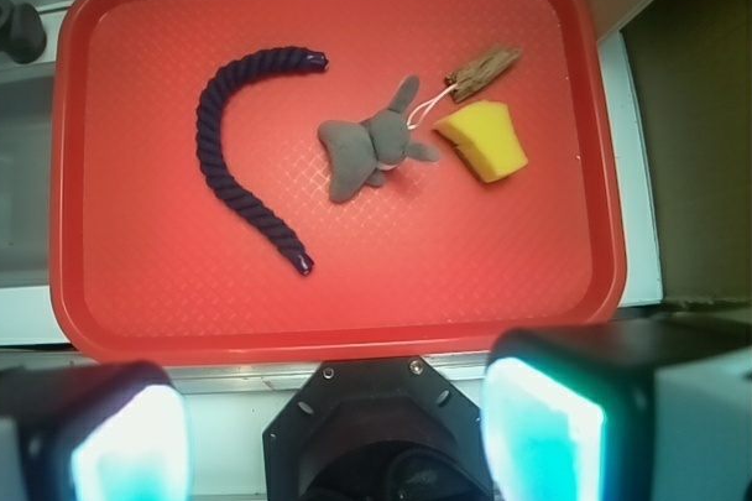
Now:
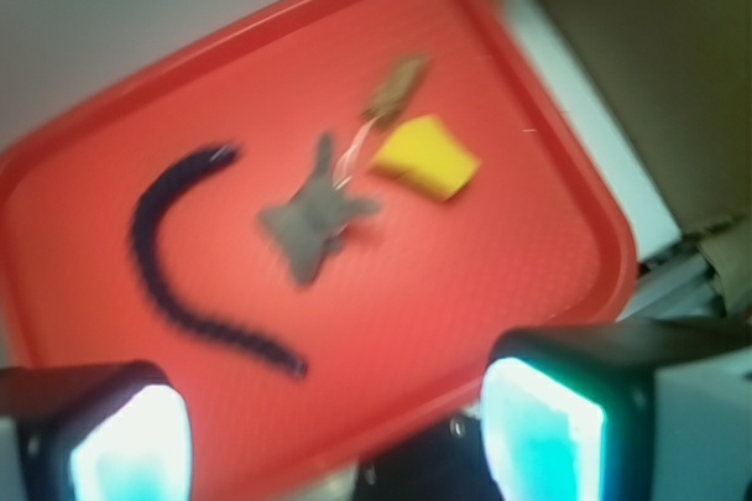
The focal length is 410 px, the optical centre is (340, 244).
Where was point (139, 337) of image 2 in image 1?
[173, 186]
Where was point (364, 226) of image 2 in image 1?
[409, 174]
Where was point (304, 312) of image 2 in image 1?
[327, 224]
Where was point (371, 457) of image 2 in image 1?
[334, 359]
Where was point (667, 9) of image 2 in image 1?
[734, 103]
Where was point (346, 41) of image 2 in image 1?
[458, 12]
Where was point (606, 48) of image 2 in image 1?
[670, 117]
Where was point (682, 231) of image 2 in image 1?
[664, 298]
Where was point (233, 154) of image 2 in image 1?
[318, 65]
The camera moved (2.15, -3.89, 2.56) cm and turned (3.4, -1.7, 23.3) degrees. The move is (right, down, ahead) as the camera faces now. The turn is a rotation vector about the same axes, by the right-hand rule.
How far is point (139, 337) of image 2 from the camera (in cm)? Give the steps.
In image 1: (173, 186)
Lens distortion: small
With the camera's turn undone = (173, 186) rotated by (-3.4, 1.7, -23.3) degrees = (183, 278)
Disparity in y = 278 - 337 = -59 px
Pixels from centre = 278 - 244 = 34 px
Depth = (focal length * move down - pixels from centre * move ahead) / disparity = (410 * (-3.89) - 34 * 2.56) / (-59) = (-1594.9 - 87.04) / (-59) = -1681.94 / (-59) = 28.5 cm
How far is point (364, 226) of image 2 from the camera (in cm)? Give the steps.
In image 1: (409, 174)
Lens distortion: small
With the camera's turn undone = (409, 174) rotated by (-3.4, 1.7, -23.3) degrees = (392, 174)
Disparity in y = 174 - 226 = -52 px
Pixels from centre = 174 - 244 = -70 px
Depth = (focal length * move down - pixels from centre * move ahead) / disparity = (410 * (-3.89) - (-70) * 2.56) / (-52) = (-1594.9 - (-179.2)) / (-52) = -1415.7 / (-52) = 27.2 cm
